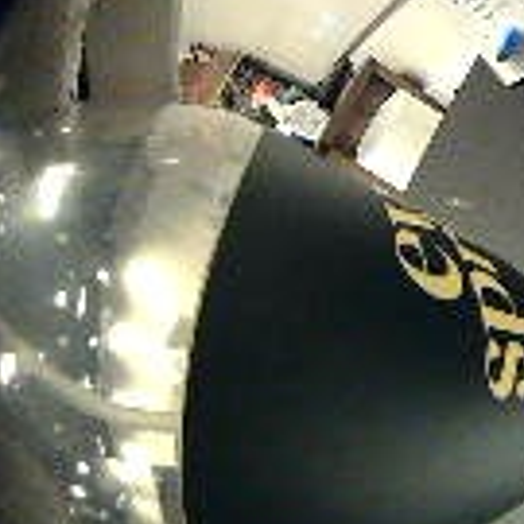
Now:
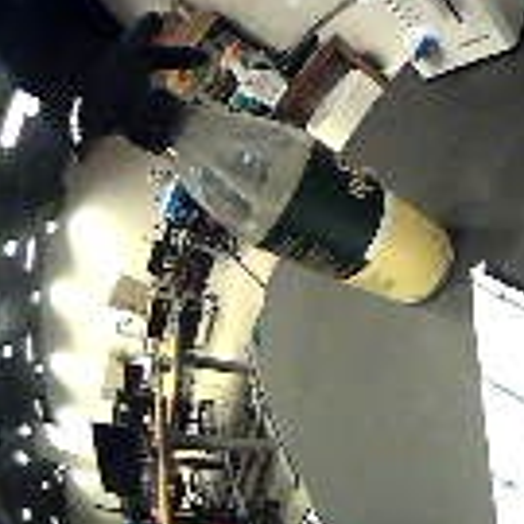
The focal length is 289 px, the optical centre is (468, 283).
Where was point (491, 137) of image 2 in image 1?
out of view
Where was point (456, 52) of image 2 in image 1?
out of view
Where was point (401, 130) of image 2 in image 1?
[493, 149]
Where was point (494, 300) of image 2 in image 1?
out of view
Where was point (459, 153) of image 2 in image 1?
out of view
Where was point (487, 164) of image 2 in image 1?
out of view
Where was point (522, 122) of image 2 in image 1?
out of view
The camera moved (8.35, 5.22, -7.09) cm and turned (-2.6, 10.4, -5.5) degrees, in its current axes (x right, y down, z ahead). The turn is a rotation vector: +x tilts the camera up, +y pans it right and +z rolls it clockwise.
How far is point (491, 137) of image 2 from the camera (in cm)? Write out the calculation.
Match in image 1: out of view, so can't triangulate
Estimated depth ≈ 28.3 cm
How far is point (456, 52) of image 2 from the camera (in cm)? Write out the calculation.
Match in image 1: out of view, so can't triangulate
Estimated depth ≈ 32.7 cm
